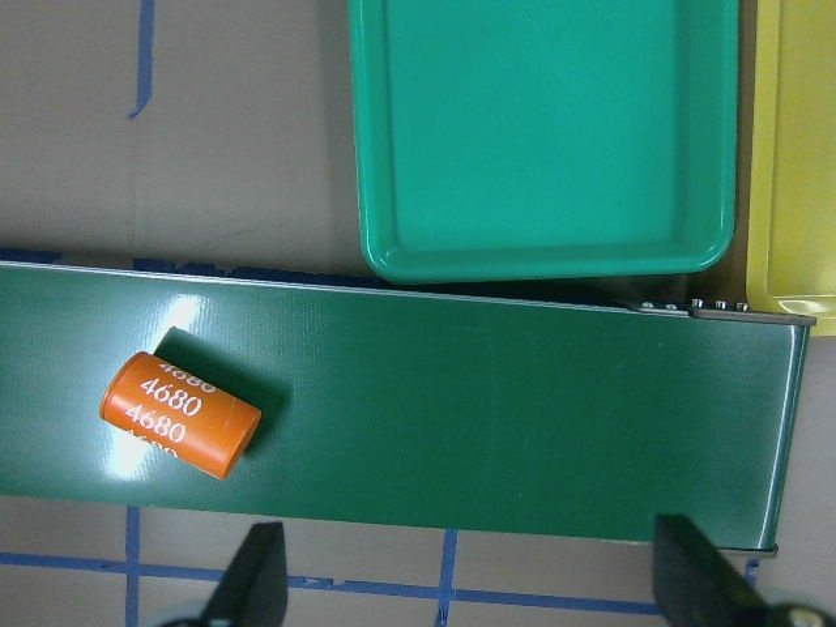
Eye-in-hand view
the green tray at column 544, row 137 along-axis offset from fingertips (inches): 11.0
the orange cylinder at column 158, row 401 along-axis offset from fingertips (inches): 7.8
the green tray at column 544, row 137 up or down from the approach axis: up
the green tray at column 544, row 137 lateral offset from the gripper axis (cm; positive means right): 7.3
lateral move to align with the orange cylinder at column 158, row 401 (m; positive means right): -0.167
